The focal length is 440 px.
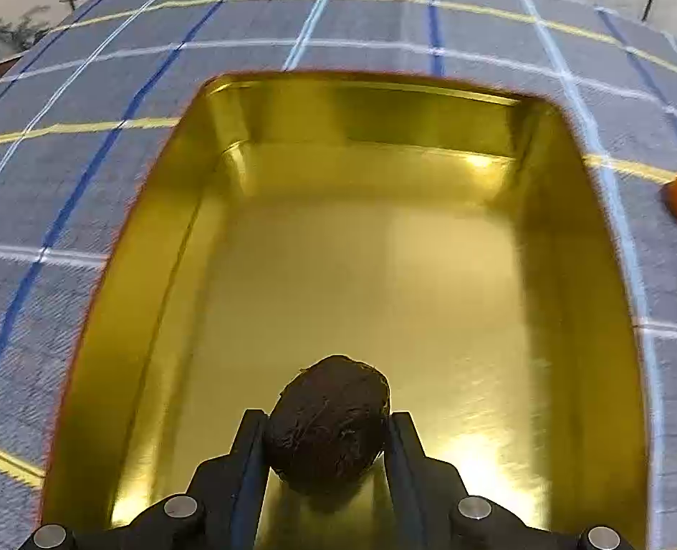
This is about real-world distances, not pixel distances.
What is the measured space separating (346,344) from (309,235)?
0.06m

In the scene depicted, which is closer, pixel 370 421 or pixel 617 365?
pixel 370 421

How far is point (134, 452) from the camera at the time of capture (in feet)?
0.47

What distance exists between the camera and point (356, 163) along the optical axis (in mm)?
224

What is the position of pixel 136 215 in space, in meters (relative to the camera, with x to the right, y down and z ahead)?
(-0.074, -0.023, 0.148)

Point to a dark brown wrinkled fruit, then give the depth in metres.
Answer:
(327, 424), 0.096 metres

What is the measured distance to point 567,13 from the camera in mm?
367

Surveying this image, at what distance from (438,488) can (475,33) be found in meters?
0.36

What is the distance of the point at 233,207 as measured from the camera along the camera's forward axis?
211mm

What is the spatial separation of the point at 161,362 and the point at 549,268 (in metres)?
0.18

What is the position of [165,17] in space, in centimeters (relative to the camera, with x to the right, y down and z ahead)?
(-16.9, -26.2, 36.2)

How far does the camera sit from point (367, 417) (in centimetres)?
10.1

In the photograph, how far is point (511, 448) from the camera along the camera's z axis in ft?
0.48

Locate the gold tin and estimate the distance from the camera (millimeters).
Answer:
(617,326), 128 millimeters

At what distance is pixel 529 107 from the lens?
18.9 centimetres

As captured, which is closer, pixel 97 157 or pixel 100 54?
pixel 97 157

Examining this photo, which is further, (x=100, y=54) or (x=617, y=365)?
(x=100, y=54)

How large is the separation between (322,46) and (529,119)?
6.97 inches

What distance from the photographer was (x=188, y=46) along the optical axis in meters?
0.32
